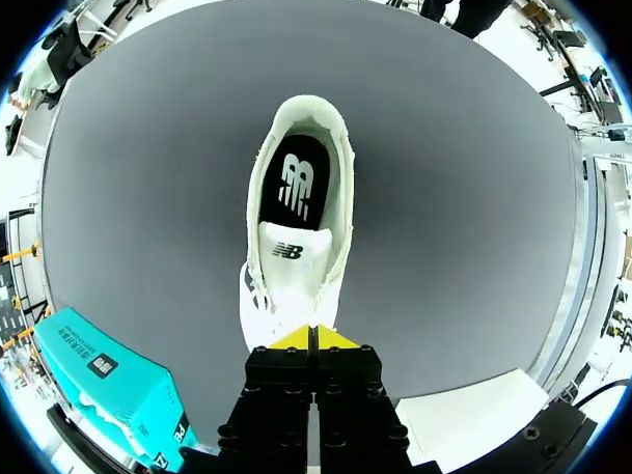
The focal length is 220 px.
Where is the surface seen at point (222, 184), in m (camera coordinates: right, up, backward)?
(-0.111, 0.063, -0.239)

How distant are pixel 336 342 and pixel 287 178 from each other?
0.490 feet

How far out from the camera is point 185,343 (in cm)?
26.5

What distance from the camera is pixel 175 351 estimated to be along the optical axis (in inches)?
10.50

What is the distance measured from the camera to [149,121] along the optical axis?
0.224 metres

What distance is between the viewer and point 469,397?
0.247 m

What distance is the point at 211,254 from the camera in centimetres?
24.9

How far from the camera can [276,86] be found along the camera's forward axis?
0.225m

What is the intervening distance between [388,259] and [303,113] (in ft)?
0.620

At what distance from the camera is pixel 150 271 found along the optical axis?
25.1cm

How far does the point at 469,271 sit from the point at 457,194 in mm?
111

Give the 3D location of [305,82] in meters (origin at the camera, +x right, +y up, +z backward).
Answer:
(-0.013, 0.193, -0.224)

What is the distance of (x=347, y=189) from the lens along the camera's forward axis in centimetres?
16.2

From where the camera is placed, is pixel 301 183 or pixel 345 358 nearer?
pixel 345 358

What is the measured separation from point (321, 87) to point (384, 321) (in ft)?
1.009

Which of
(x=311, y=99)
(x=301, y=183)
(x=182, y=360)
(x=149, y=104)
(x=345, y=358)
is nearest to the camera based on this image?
(x=345, y=358)

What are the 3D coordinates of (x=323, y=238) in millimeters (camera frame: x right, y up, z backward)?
(5, -1, -153)

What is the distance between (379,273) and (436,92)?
0.267 metres

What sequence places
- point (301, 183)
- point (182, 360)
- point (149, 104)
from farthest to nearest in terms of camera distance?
point (182, 360) > point (149, 104) > point (301, 183)

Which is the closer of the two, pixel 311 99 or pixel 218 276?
pixel 311 99

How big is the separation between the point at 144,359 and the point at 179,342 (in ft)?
0.401

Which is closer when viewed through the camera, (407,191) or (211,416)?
(407,191)

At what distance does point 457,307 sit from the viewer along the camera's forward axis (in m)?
0.262
